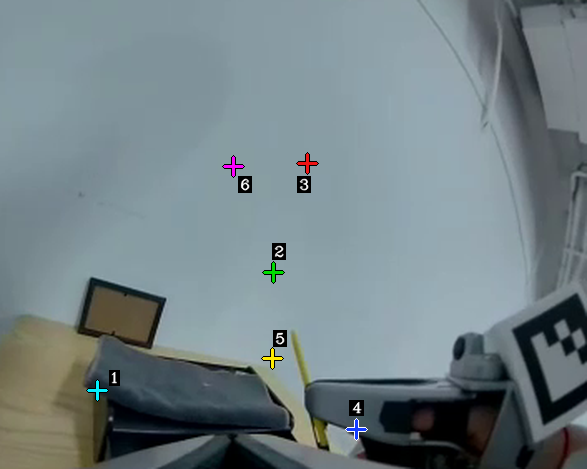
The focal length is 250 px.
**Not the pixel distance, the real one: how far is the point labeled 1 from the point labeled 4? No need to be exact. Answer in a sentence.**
The actual distance between the point labeled 1 and the point labeled 4 is close to 0.21 m.

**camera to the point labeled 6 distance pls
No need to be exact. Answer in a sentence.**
The point labeled 6 lies at roughly 0.51 m from the camera.

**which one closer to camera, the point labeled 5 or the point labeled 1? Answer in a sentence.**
Of the point labeled 5 and the point labeled 1, the one in front from the camera's view is the point labeled 1.

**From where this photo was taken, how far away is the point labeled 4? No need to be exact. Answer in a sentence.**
From where the picture was taken, the point labeled 4 is about 0.13 m away.

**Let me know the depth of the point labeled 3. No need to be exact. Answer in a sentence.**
The distance between the lens and the point labeled 3 is 0.60 m.

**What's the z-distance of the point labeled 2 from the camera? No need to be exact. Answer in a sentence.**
Measured from the camera, the point labeled 2 is 0.58 m away.

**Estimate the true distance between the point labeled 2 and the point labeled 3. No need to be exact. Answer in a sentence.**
The 3D distance between the point labeled 2 and the point labeled 3 comes to 0.26 m.

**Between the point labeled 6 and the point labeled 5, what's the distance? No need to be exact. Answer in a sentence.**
The segment joining the point labeled 6 and the point labeled 5 has a length of 0.47 m.

